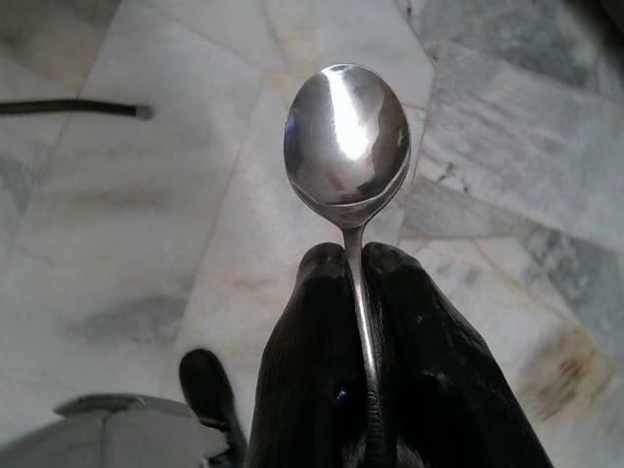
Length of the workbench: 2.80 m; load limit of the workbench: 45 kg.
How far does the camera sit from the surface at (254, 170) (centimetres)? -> 72.5
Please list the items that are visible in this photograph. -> The photograph shows a metal spoon held by two black gripper fingers, a stone-tiled floor, a thin dark rod-like object, and part of a rounded shiny object beside a black handle-like part.
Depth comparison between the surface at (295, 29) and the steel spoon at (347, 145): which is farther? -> surface at (295, 29)
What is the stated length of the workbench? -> The stated length of the workbench is 2.80 m.
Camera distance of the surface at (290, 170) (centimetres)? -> 11.3
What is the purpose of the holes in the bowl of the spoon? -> The spoon's bowl has no holes.
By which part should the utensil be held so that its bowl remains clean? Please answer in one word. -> Handle
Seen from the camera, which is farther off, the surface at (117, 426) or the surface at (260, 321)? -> surface at (260, 321)
